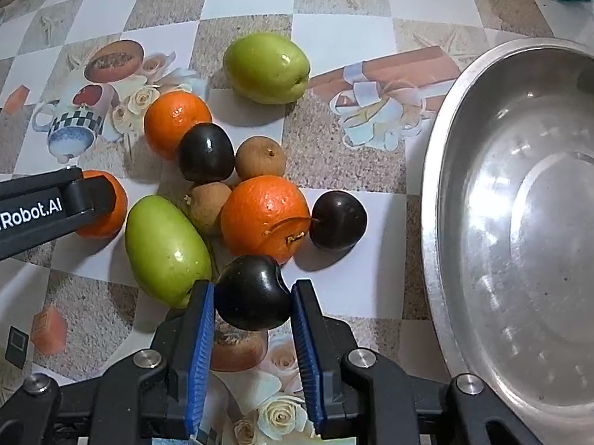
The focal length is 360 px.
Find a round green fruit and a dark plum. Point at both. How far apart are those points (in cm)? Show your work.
Round green fruit: pixel (267, 68), depth ≈ 17.6 cm
Dark plum: pixel (252, 291), depth ≈ 11.4 cm
Difference in the image plane ≈ 9.7 cm
Depth difference = 17.6 - 11.4 = 6.2 cm
Straight-line distance = √(difference in the image plane² + depth difference²) = √(9.7² + 6.2²) = 11.5 cm
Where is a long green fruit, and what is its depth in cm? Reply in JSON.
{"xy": [166, 250], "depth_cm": 15.5}
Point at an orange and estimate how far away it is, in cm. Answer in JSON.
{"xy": [264, 214], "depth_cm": 14.8}
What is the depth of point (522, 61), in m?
0.152
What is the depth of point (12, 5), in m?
0.345
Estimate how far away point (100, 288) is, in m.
0.191
